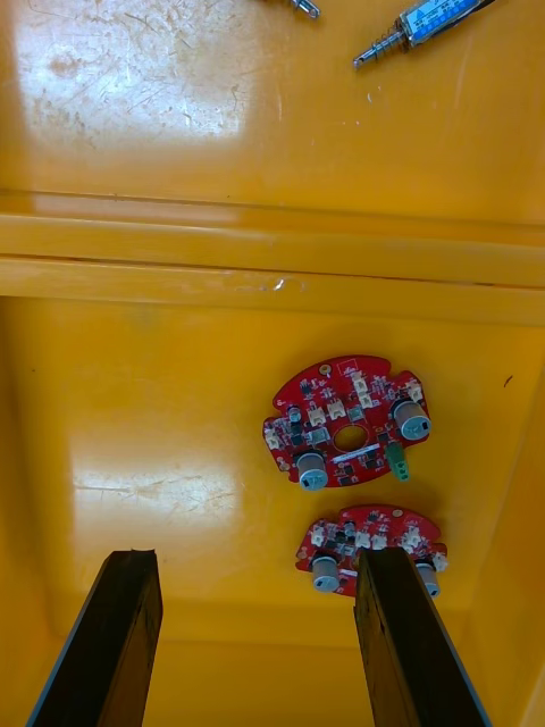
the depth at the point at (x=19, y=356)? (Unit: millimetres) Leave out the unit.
247
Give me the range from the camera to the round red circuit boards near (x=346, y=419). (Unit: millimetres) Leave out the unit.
248
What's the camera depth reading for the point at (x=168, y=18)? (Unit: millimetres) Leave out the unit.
193
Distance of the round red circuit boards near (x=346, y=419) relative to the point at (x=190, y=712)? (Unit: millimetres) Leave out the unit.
230
